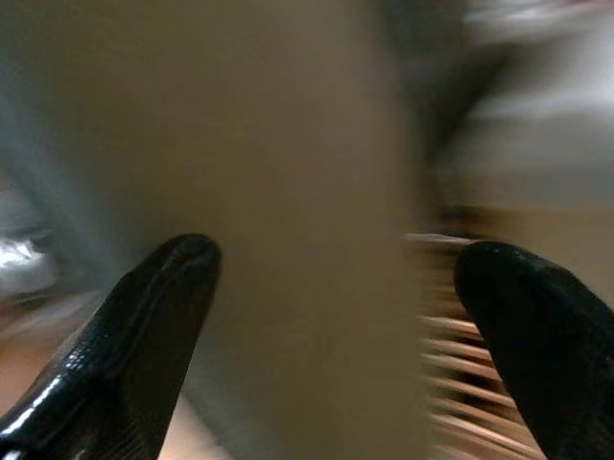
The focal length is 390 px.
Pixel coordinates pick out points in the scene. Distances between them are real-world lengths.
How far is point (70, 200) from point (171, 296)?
1.47 inches

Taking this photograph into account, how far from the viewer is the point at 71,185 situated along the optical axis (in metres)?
0.088

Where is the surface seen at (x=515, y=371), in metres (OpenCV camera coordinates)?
(0.043, 0.030, 0.080)

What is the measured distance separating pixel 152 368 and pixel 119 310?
0.038 feet

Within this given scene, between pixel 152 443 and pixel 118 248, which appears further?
pixel 118 248

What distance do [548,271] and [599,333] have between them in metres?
0.015

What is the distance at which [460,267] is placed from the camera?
9.8cm

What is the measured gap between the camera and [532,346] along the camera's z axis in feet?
0.244

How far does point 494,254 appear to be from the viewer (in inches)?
3.33

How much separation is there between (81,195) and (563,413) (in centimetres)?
10.6

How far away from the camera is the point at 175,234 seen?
0.100 m

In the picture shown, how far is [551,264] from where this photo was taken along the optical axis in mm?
77

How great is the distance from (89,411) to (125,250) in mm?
48

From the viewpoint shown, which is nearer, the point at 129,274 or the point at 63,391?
the point at 63,391

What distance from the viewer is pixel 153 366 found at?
6.6cm

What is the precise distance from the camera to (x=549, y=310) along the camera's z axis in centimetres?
6.9

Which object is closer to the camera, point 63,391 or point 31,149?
point 63,391

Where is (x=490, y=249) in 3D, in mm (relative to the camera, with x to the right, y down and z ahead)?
(41, 5, 86)

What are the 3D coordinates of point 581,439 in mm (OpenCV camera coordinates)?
(44, 35, 63)

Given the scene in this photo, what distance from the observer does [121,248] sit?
0.311ft

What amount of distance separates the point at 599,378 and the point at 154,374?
0.072 metres
